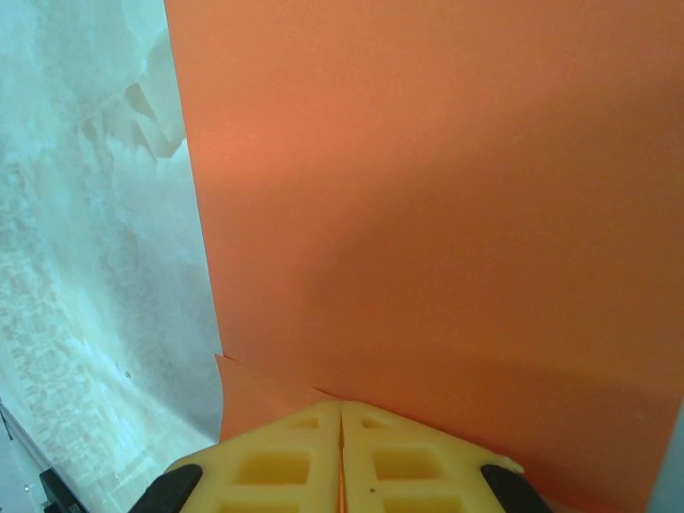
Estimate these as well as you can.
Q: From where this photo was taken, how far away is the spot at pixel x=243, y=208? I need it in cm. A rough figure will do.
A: 10
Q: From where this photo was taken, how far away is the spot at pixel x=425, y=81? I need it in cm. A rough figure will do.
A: 6
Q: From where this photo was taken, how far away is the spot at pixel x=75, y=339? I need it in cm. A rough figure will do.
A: 22
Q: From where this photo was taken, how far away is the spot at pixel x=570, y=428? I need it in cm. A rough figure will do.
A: 6
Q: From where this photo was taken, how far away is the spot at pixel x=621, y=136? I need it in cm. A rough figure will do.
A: 5
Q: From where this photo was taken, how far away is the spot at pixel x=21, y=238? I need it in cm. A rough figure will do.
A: 23
